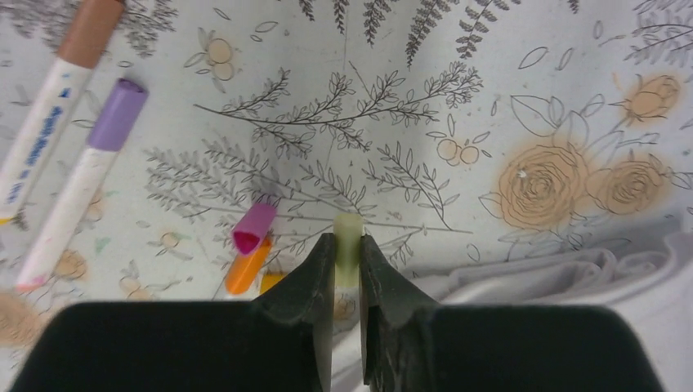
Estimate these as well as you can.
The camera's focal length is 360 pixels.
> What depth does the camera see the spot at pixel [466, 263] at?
0.177 m
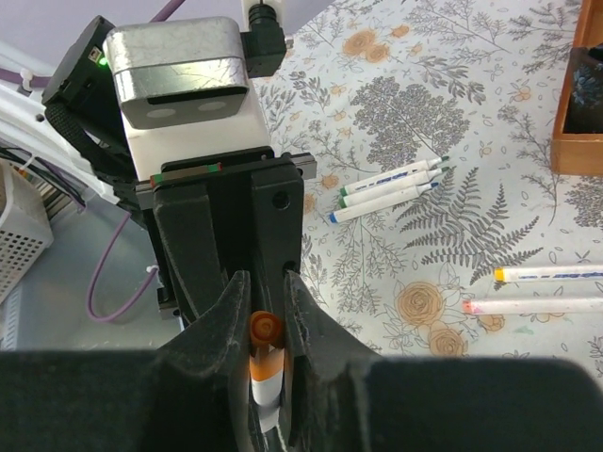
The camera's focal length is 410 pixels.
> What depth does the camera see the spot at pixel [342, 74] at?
0.537 m
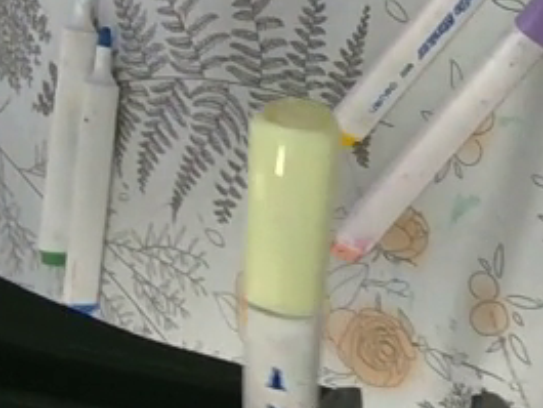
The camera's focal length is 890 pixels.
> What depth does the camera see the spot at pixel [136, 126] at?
0.347 m
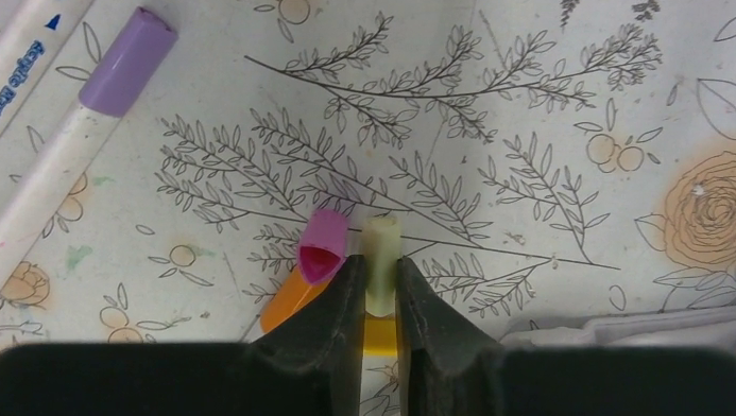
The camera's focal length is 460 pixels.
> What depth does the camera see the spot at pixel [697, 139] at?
0.140 m
